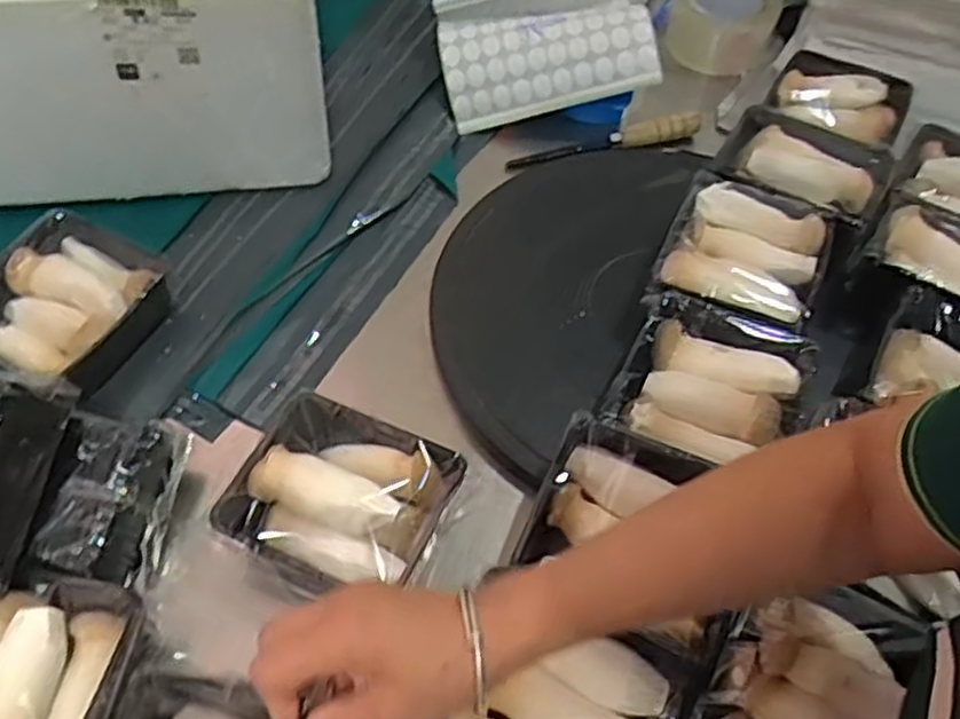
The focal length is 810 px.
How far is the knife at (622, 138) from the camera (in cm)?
81.4
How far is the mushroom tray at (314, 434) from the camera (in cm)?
55.3
